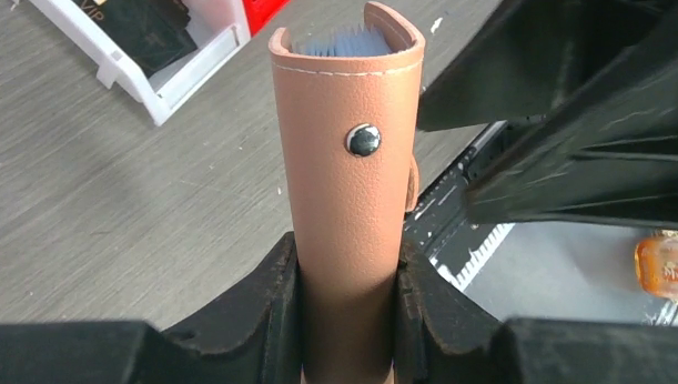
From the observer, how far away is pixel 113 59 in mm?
347

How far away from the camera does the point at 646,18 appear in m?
0.16

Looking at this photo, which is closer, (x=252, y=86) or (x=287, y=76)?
(x=287, y=76)

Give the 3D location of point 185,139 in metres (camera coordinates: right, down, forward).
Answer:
(-0.140, -0.049, 0.443)

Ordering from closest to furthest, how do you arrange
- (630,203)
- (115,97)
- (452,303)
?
(452,303), (630,203), (115,97)

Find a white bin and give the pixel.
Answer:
(160, 80)

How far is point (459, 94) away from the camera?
7.80 inches

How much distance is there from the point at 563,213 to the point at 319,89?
0.315ft

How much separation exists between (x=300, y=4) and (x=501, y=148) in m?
0.33

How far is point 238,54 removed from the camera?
1.549 ft

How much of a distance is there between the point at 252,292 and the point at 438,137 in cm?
53.4

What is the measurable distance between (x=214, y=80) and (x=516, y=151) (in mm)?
375

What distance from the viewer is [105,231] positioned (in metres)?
0.41

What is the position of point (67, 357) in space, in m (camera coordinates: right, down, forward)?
(-0.018, 0.011, 0.033)

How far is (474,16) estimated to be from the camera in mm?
647

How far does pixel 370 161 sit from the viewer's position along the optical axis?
9.4 centimetres

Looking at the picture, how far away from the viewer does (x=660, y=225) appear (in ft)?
0.47

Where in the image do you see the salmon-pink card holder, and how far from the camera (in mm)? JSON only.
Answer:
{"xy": [348, 191], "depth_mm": 97}

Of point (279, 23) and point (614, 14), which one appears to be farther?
point (279, 23)

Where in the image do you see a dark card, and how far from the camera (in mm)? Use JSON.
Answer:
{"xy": [129, 2], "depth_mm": 416}
